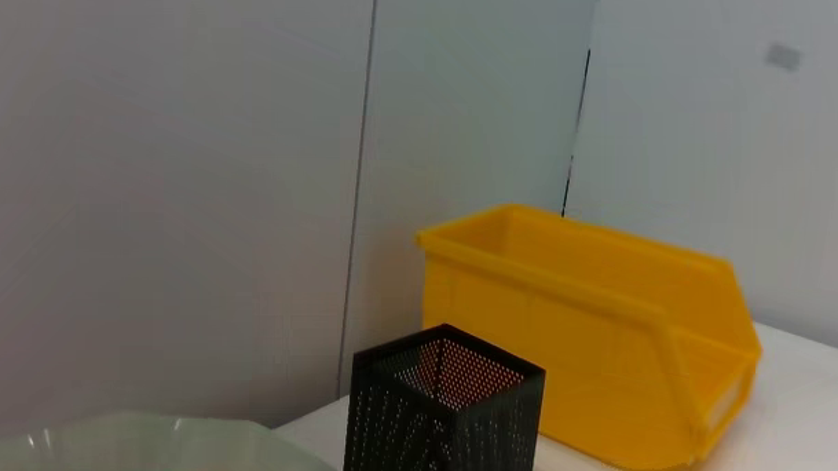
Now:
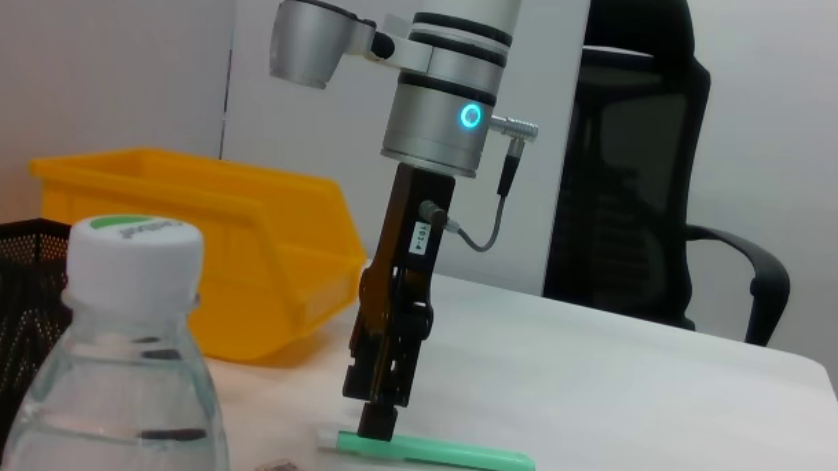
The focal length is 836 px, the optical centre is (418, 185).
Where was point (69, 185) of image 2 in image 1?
[453, 261]
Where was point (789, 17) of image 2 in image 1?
out of view
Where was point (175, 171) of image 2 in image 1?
[543, 232]
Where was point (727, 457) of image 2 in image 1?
out of view
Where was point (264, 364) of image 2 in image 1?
out of view
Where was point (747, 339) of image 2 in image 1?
out of view
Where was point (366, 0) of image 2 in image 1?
[747, 23]
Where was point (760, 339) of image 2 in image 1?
out of view
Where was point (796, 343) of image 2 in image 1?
out of view
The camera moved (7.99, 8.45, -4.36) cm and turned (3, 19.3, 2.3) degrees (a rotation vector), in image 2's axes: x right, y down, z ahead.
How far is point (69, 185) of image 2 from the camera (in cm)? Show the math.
In image 1: (453, 261)
Lens distortion: small
Without the rotation = (453, 261) rotated by (-3, -19.3, -2.3) degrees = (167, 314)
Shift in y = 314 − 185 = 129 px
Pixels from centre = 314 − 185 = 129 px
Depth = (focal length × move down − pixels from centre × move ahead) / shift = (836 × 8.45 − 129 × (-4.36)) / 129 = (7064.2 − (-562.44)) / 129 = 7626.64 / 129 = 59.1 cm
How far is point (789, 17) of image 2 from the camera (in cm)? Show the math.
In image 1: out of view, so can't triangulate
Estimated depth ≈ 236.7 cm
